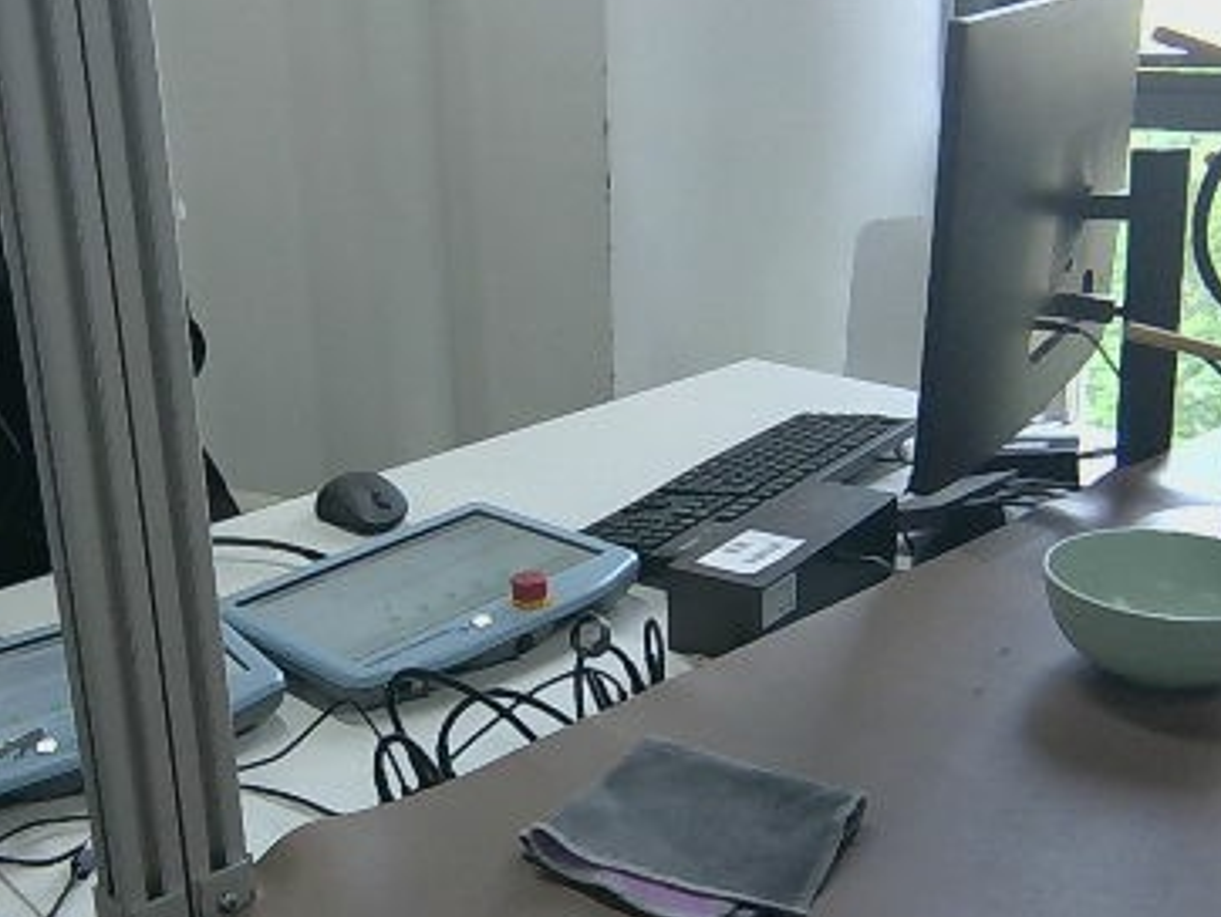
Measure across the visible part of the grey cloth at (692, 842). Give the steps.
True span ≈ 12.9 cm
Opposite edges: (561, 806), (824, 879)
Apparent span = √((824 - 561)² + (879 - 806)²) = 273 px
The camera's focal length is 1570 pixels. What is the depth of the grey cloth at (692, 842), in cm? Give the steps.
Depth = focal length · true span / apparent span = 1570 · 12.9 / 273 = 74.2 cm
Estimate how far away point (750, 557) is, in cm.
117.9
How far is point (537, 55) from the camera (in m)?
2.518
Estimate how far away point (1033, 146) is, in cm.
112.8
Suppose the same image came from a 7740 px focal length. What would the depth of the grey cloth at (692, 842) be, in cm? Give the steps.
Depth = focal length · true span / apparent span = 7740 · 12.9 / 273 = 365.7 cm
